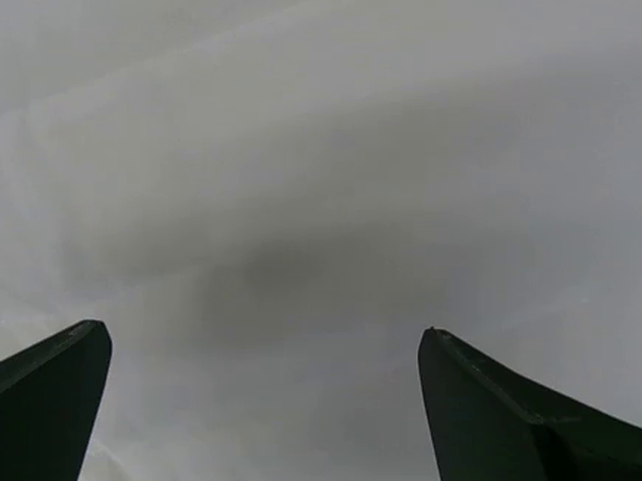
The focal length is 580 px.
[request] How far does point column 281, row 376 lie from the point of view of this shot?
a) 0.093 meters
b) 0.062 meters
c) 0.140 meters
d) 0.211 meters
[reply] d)
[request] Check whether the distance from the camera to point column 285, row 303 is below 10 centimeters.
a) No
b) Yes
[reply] a)
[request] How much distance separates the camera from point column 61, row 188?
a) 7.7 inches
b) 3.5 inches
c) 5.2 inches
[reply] a)
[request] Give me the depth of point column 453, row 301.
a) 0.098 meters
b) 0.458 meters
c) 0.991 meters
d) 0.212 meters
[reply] d)
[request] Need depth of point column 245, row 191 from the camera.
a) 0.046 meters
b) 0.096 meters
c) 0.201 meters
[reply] c)
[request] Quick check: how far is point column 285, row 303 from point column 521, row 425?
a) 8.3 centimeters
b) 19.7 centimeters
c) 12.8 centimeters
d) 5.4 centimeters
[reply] c)
